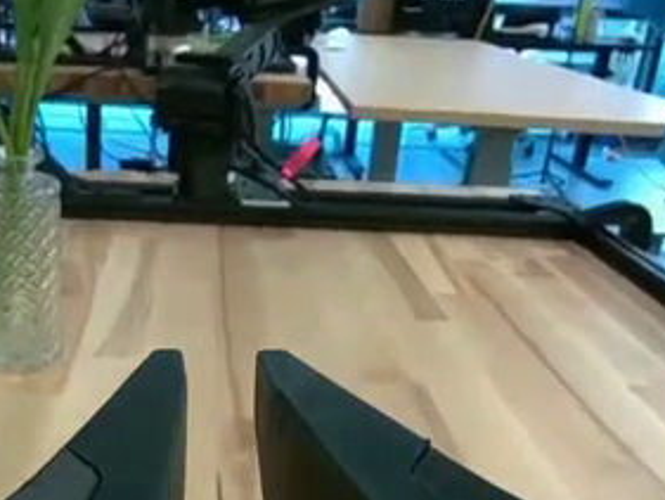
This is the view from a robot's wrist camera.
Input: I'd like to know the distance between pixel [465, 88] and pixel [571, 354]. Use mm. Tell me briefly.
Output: 1350mm
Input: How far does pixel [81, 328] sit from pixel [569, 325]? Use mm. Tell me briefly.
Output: It comes to 356mm.
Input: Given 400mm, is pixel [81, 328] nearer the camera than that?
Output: no
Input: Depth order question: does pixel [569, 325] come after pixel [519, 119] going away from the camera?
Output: no
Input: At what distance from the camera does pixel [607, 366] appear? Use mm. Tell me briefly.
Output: The camera is 555mm from pixel [607, 366].
